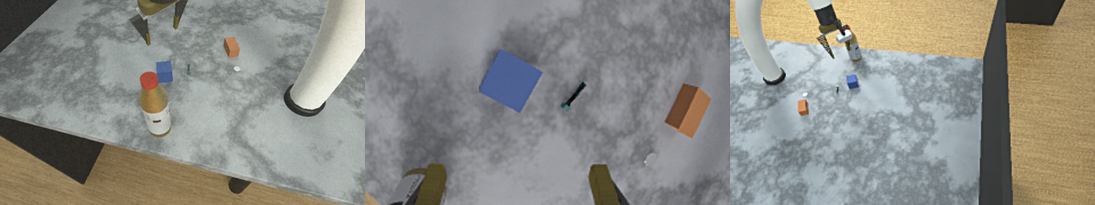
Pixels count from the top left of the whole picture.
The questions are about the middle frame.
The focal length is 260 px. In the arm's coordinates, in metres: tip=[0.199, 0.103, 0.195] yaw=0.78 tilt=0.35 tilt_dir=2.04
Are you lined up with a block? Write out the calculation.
Block: pixel (509, 80)
Going straight down, the gripper lands at: (500, 100)
Error right in the picture ≈ 0.006 m
Error up in the picture ≈ 0.024 m
Picture right, in the arm's axes = (cos(yaw), sin(yaw)) = (cos(0.78), sin(0.78)) = (0.711, 0.703)
Picture up, in the arm's axes = (-sin(yaw), cos(yaw)) = (-0.703, 0.711)
Move = error right × picture right + error up × picture up = 0.006 × (0.711, 0.703) + 0.024 × (-0.703, 0.711) = (-0.013, 0.021) m
Target = tip + move = (0.199, 0.103) + (-0.013, 0.021) = (0.186, 0.124) m
Length of the move = √((-0.013)² + 0.021²) = 0.025 m
Lined up (within 0.02 m)? 0.025 ≥ 0.02, so no
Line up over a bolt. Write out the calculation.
Bolt: pixel (573, 96)
Going straight down, the gripper lands at: (500, 100)
Error right in the picture ≈ 0.072 m
Error up in the picture ≈ 0.003 m
Picture right, in the arm's axes = (cos(yaw), sin(yaw)) = (cos(0.78), sin(0.78)) = (0.711, 0.703)
Picture up, in the arm's axes = (-sin(yaw), cos(yaw)) = (-0.703, 0.711)
Move = error right × picture right + error up × picture up = 0.072 × (0.711, 0.703) + 0.003 × (-0.703, 0.711) = (0.049, 0.053) m
Target = tip + move = (0.199, 0.103) + (0.049, 0.053) = (0.248, 0.156) m
Length of the move = √(0.049² + 0.053²) = 0.072 m
Already lined up (within 0.02 m)? 0.072 ≥ 0.02, so no
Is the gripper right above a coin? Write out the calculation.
Coin: pixel (650, 159)
Going straight down, the gripper lands at: (500, 100)
Error right in the picture ≈ 0.182 m
Error up in the picture ≈ -0.075 m
Picture right, in the arm's axes = (cos(yaw), sin(yaw)) = (cos(0.78), sin(0.78)) = (0.711, 0.703)
Picture up, in the arm's axes = (-sin(yaw), cos(yaw)) = (-0.703, 0.711)
Move = error right × picture right + error up × picture up = 0.182 × (0.711, 0.703) + (-0.075) × (-0.703, 0.711) = (0.182, 0.075) m
Target = tip + move = (0.199, 0.103) + (0.182, 0.075) = (0.381, 0.178) m
Length of the move = √(0.182² + 0.075²) = 0.197 m
Lined up (within 0.02 m)? 0.197 ≥ 0.02, so no
